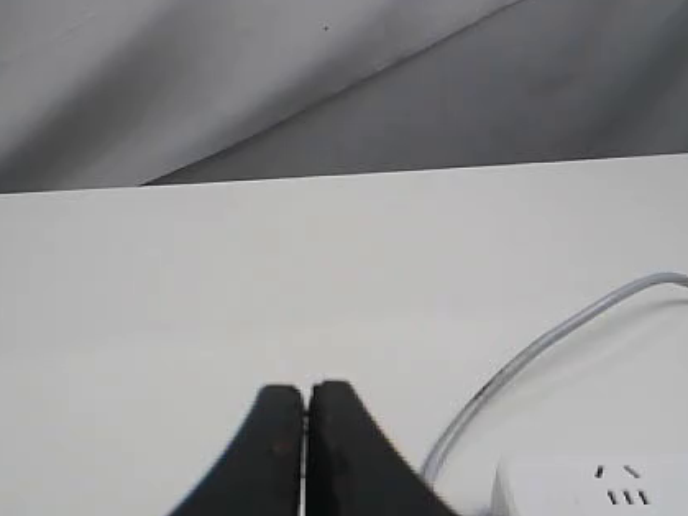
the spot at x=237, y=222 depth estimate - 62 cm.
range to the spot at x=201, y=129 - 91 cm.
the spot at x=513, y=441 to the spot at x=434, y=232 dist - 23 cm.
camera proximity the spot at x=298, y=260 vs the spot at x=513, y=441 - The spot at x=513, y=441.
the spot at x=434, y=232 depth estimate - 61 cm.
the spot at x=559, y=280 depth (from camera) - 56 cm.
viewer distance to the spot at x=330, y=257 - 58 cm.
